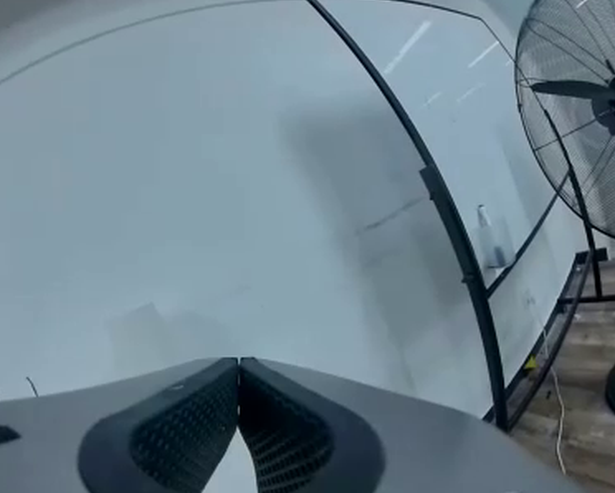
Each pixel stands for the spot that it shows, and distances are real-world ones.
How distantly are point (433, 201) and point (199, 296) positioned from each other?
0.605m

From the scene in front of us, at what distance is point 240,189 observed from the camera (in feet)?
2.225

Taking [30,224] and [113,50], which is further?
[113,50]

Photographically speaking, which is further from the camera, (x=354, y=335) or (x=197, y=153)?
(x=354, y=335)

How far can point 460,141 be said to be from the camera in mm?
595

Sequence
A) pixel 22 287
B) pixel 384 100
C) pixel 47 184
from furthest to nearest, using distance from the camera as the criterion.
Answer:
1. pixel 384 100
2. pixel 47 184
3. pixel 22 287

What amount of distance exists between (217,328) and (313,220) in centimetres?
40.8

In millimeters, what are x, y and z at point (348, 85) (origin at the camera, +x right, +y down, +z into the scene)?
(187, -636, 905)

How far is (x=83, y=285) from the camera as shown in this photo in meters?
0.480

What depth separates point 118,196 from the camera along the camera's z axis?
0.545 m

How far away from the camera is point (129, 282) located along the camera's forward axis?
53.1cm

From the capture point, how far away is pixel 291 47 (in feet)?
2.781

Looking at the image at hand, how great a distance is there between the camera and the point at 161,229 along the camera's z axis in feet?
1.904

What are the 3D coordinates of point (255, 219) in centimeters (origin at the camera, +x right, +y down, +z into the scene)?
(-14.4, -7.7, 68.1)

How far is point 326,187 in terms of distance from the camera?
30.74 inches

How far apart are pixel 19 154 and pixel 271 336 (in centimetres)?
98.8

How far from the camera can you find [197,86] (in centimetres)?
67.7

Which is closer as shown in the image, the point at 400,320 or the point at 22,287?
the point at 22,287

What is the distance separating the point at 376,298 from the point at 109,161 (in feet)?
2.977

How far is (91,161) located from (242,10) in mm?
918

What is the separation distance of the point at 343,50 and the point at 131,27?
35.68 inches

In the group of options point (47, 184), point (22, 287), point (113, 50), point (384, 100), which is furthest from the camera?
point (384, 100)

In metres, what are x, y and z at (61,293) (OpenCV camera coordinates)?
(-0.635, 0.139, 0.452)
